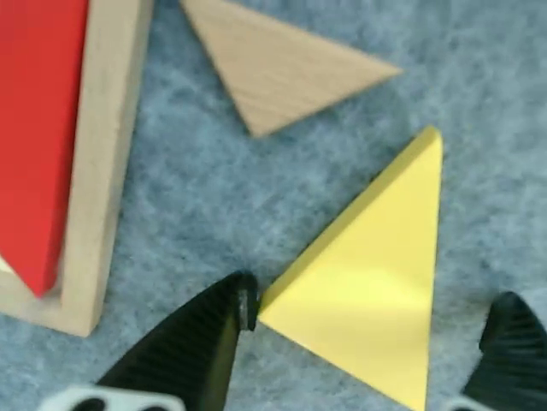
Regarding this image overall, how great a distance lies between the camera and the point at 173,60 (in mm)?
86

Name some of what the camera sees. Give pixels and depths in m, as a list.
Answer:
- yellow triangle [367, 274]: 0.100 m
- red triangle [38, 128]: 0.087 m
- plain wooden triangle [273, 69]: 0.076 m

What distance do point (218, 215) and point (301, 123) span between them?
1.32 inches

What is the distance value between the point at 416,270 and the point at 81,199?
85mm

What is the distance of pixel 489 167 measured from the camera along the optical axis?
0.089 meters

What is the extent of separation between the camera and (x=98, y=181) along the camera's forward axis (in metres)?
0.092

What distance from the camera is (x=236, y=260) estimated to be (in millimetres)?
110

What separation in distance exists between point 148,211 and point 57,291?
0.123ft

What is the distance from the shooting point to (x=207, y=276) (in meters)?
0.113

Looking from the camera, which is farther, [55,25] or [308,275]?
[308,275]

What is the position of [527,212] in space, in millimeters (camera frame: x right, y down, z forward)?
(59, 2, 93)

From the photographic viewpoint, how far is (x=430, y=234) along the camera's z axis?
0.092m

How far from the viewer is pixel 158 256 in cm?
11.2

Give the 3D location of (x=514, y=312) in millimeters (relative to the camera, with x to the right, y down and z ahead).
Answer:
(55, 25, 92)

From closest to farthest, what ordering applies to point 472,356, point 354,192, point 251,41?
point 251,41
point 354,192
point 472,356

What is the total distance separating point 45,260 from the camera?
4.09 inches

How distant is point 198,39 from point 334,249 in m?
0.057

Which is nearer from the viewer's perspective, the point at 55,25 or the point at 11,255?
the point at 55,25
